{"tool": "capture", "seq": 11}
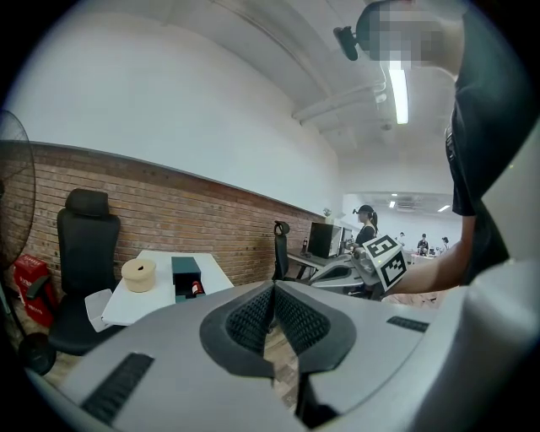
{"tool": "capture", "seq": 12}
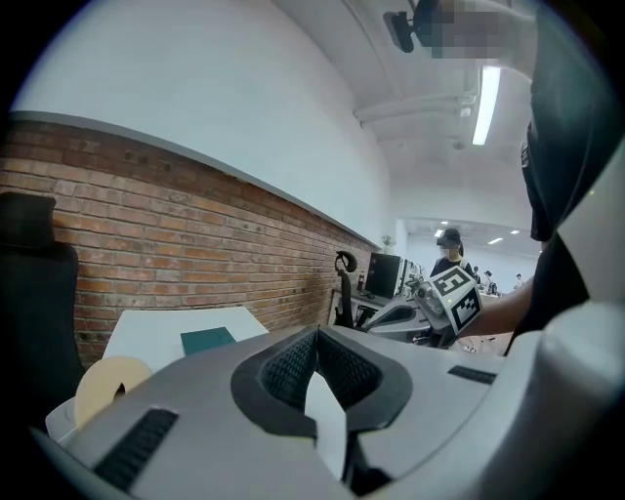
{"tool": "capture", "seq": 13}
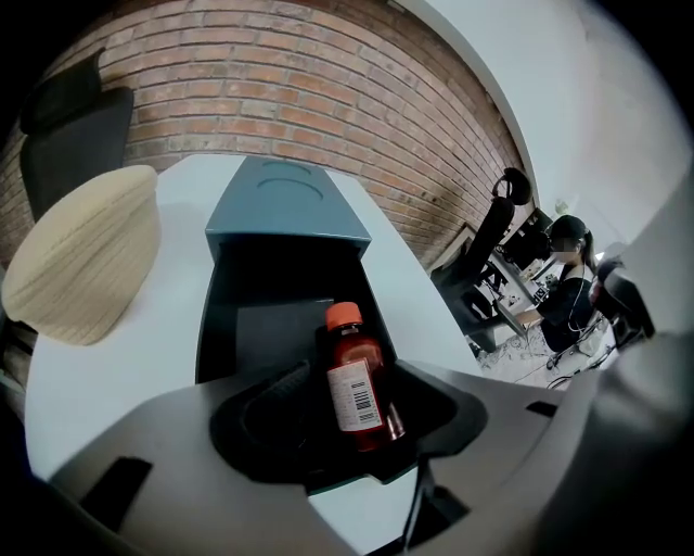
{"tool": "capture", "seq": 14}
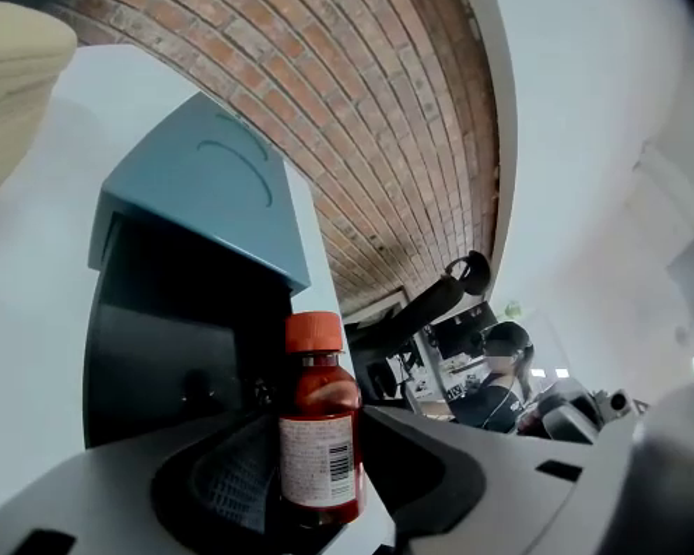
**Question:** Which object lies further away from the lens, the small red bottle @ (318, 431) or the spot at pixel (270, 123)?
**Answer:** the spot at pixel (270, 123)

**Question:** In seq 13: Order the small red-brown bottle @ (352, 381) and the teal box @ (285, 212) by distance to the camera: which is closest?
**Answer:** the small red-brown bottle

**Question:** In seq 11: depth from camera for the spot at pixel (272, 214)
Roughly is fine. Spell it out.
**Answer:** one hundred seventy-four centimetres

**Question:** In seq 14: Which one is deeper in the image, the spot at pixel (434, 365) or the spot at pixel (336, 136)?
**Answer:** the spot at pixel (434, 365)

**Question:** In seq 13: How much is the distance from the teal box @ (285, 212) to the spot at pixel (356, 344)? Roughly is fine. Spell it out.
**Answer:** fourteen centimetres

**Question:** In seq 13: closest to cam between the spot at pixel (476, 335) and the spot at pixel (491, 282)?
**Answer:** the spot at pixel (476, 335)

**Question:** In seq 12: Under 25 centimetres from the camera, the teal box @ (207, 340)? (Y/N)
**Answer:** N

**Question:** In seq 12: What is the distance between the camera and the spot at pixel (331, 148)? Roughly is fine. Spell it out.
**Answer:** one hundred ten centimetres

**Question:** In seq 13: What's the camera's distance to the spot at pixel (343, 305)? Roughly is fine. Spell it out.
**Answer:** thirteen centimetres

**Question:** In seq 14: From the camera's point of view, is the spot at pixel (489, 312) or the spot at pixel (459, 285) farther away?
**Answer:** the spot at pixel (489, 312)

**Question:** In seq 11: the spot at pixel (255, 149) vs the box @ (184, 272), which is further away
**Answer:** the spot at pixel (255, 149)

